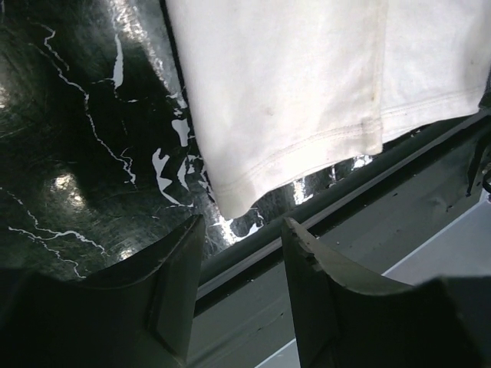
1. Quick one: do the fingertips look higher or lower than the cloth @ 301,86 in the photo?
Lower.
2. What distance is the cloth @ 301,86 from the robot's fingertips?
7.8 cm.
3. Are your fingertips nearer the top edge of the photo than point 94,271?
Yes.
